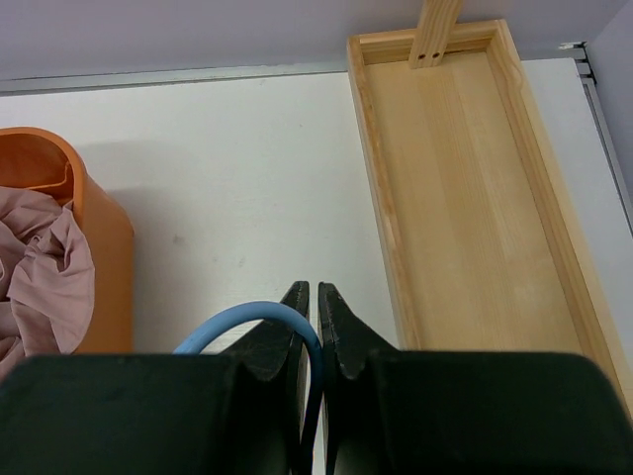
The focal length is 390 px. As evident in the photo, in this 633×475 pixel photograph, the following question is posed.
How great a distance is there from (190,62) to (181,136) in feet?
0.425

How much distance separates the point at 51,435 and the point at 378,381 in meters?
0.029

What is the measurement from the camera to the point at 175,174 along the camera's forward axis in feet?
1.838

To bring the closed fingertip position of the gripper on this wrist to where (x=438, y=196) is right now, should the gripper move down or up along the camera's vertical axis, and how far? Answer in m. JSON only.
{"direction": "up", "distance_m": 0.073}

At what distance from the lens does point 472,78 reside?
59.0cm

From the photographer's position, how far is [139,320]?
0.500 metres

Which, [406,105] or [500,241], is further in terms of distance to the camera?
[406,105]

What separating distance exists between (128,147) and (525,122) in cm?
56.9

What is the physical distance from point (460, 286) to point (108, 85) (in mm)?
606

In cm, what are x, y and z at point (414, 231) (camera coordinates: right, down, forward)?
(13.4, -0.7, 52.0)

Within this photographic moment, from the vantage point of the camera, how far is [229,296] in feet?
1.666

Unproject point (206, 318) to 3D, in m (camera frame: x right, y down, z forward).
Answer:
(-0.139, 0.105, 0.500)

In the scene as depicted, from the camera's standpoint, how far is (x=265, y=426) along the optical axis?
0.053 metres

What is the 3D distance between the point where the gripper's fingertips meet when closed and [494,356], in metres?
0.117

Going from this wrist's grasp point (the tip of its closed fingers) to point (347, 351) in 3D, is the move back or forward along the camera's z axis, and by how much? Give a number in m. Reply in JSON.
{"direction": "back", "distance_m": 0.069}

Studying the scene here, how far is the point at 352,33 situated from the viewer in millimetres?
577

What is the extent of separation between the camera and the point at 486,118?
57.0 centimetres

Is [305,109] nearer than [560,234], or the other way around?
[560,234]

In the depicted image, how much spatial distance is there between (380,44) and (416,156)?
176 mm

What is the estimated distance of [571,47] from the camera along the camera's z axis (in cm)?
62.3

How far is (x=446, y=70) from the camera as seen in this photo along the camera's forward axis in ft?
1.951

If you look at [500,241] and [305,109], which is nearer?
[500,241]

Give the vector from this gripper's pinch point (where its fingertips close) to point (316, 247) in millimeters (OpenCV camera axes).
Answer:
(5, -3, 375)

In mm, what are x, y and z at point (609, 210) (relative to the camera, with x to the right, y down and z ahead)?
(408, -36, 532)

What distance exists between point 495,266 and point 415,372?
0.525 meters
